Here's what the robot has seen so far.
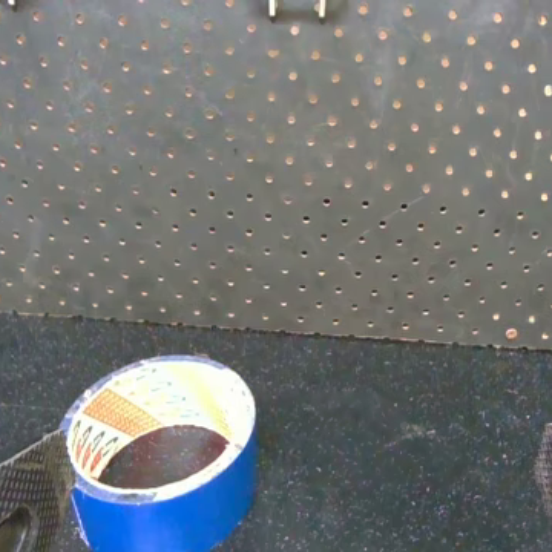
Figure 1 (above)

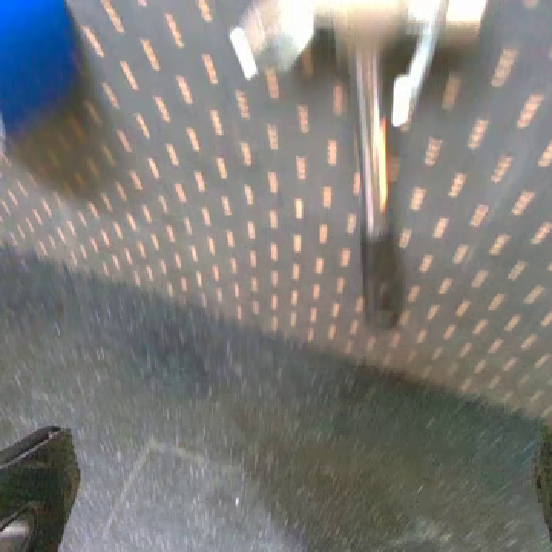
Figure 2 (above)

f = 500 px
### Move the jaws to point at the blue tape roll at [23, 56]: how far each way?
Left: 10.6 cm, up: 6.0 cm.

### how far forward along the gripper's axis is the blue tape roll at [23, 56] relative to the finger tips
12.4 cm.

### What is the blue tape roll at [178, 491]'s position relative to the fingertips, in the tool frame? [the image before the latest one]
Left: 5.3 cm, down: 9.7 cm, forward: 6.4 cm.

